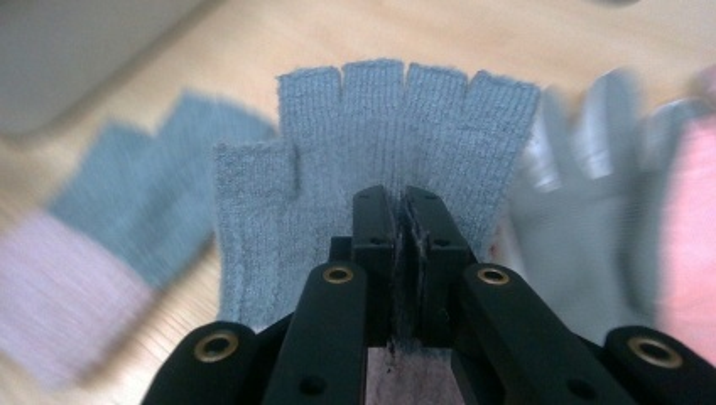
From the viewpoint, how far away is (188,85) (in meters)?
0.247

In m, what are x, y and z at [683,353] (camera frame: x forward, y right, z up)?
(0.054, 0.048, -0.022)

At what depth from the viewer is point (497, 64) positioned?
0.247 metres

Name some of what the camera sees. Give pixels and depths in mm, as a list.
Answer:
- knit [372, 144]: 111 mm

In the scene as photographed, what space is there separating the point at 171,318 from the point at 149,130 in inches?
4.79

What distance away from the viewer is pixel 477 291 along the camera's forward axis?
0.218 feet

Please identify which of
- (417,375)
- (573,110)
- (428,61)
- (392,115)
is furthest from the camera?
(428,61)

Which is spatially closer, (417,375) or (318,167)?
(417,375)

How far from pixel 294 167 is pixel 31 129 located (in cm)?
19.9

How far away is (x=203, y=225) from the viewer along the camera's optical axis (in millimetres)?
187

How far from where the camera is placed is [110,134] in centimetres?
22.6

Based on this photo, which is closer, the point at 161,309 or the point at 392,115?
the point at 392,115

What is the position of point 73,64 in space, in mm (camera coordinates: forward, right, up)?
(215, -168, 81)

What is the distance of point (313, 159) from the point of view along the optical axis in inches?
4.66

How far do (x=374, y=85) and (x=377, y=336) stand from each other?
75mm

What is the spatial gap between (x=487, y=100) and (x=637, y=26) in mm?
246

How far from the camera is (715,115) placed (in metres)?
0.210

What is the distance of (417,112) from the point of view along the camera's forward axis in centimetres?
11.0
